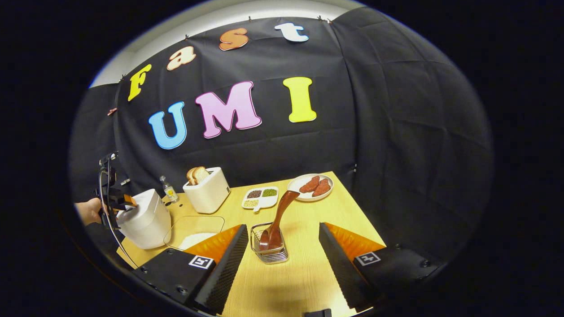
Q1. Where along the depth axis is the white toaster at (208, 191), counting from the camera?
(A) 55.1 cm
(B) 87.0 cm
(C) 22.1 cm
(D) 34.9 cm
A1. A

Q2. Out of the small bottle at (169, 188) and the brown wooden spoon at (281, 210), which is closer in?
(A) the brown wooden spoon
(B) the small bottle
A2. A

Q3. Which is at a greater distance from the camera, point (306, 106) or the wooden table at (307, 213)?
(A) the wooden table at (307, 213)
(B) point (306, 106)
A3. B

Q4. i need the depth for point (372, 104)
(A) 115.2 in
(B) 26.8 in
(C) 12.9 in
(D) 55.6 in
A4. B

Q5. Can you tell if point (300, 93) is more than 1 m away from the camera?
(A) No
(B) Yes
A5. A

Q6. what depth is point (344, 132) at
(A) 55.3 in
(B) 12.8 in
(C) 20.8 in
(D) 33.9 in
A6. D

